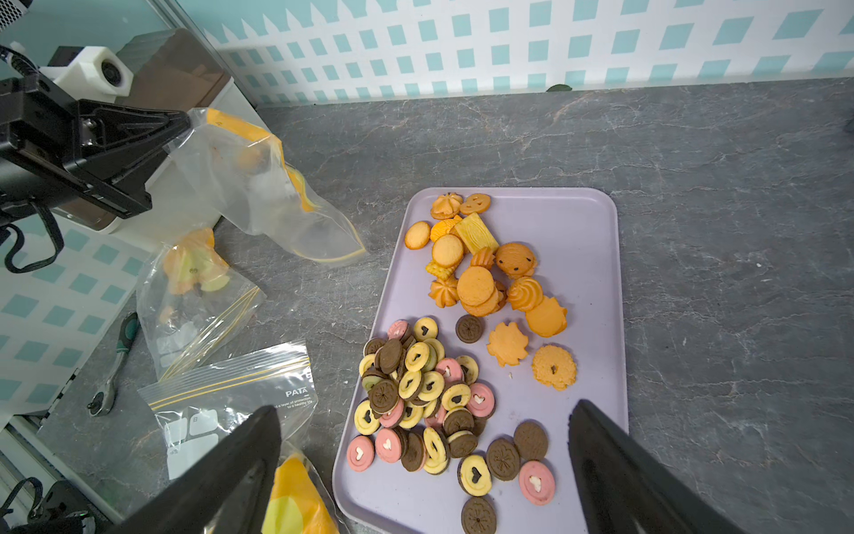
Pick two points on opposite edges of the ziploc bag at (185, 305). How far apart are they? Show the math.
True size ≈ 16.6 cm
Edge pixels: (149, 262), (219, 346)
Apparent size = √((219 - 149)² + (346 - 262)²) = 109 px
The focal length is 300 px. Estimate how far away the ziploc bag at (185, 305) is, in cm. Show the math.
Depth = focal length · true size / apparent size = 300 · 16.6 / 109 = 45.7 cm
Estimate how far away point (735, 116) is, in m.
0.384
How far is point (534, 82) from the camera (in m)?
0.538
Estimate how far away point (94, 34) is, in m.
0.529
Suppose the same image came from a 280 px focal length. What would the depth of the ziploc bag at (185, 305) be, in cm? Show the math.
Depth = focal length · true size / apparent size = 280 · 16.6 / 109 = 42.6 cm
